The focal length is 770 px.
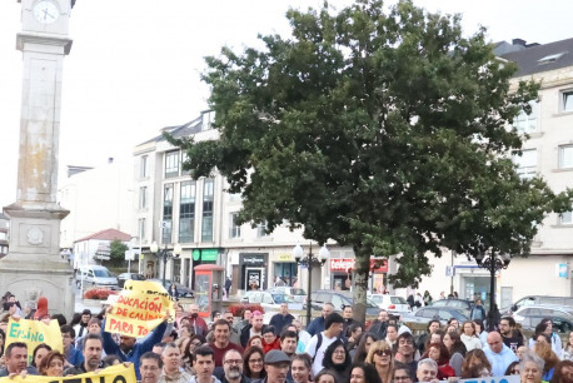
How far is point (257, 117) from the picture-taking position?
22405 mm

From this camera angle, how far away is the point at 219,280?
40.9 meters

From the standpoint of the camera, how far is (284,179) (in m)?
20.6

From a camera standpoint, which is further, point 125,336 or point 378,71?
point 378,71

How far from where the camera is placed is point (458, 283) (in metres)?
47.3

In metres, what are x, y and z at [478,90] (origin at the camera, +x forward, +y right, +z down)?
(21.93, 5.18, -2.71)

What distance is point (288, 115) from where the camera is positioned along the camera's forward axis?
21.1 meters

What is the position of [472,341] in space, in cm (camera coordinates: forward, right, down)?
(1145, 270, 220)

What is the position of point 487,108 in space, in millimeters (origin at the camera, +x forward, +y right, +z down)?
(22643, 5598, -2303)

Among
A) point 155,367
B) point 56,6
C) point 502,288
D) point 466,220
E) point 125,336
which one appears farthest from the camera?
point 502,288

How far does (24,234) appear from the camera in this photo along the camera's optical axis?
75.7 feet

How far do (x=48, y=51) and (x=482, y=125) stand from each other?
538 inches

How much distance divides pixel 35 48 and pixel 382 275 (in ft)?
99.9

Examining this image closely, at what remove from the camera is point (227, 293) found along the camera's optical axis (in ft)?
175

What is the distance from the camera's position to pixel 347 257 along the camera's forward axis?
53.4 metres

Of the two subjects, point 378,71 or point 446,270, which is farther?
point 446,270

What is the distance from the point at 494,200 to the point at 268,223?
246 inches

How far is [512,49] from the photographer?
55111 millimetres

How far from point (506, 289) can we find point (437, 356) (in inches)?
1487

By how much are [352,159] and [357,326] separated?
350 inches

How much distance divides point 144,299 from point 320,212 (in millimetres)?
10816

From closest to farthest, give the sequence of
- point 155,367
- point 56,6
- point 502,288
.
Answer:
point 155,367
point 56,6
point 502,288

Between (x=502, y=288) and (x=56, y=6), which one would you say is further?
(x=502, y=288)
